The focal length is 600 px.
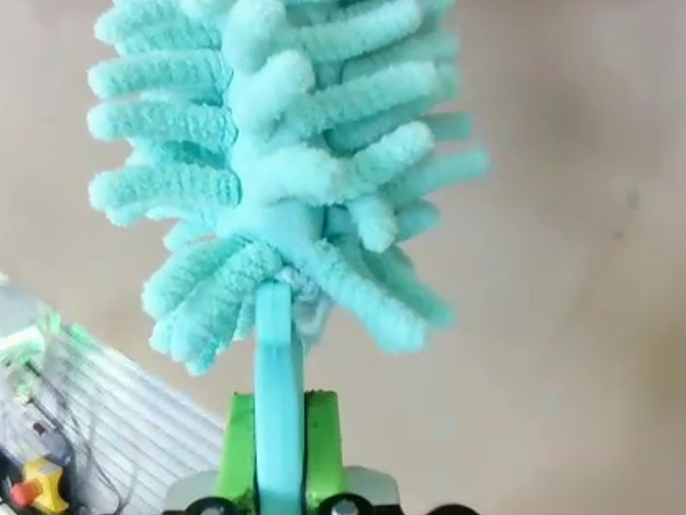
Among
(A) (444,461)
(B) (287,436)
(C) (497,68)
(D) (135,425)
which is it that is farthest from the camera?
(D) (135,425)

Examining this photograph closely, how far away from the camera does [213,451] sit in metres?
0.730

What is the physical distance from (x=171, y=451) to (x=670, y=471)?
2.115 feet

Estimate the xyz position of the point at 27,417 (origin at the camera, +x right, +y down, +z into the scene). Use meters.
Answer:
(-0.571, 0.293, 0.950)

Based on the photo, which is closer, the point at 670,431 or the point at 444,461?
the point at 670,431

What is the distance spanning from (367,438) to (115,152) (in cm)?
33.5

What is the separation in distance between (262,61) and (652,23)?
11.40 inches

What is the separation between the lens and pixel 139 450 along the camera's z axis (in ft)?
2.650

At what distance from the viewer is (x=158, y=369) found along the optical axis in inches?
21.18

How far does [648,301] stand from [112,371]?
71.9 cm

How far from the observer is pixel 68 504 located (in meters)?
0.902

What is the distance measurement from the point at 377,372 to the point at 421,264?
8.8 cm

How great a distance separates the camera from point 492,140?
35.5 cm

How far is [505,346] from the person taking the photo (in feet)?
1.225

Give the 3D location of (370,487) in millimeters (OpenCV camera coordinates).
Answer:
(6, 45, 110)

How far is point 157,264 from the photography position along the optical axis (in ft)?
1.681

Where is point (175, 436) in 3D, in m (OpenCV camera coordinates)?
(-0.226, 0.246, 0.763)

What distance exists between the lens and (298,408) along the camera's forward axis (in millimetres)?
115

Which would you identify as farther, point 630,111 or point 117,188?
point 630,111

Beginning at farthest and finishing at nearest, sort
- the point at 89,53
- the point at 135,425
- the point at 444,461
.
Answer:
the point at 135,425 → the point at 89,53 → the point at 444,461

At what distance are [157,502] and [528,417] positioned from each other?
0.648 metres

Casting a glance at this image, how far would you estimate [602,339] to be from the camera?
0.342m

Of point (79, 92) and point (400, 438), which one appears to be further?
point (79, 92)
